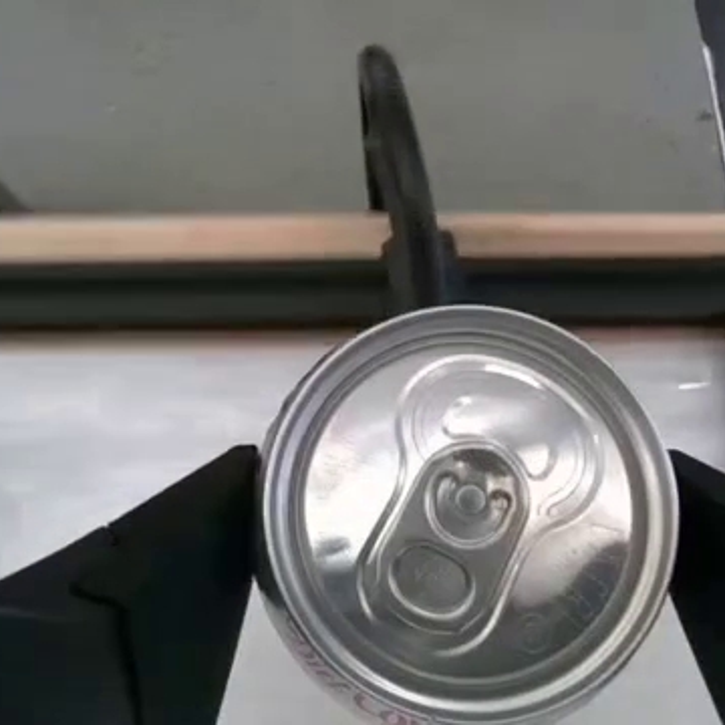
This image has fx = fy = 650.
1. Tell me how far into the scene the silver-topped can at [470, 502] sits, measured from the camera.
9 cm
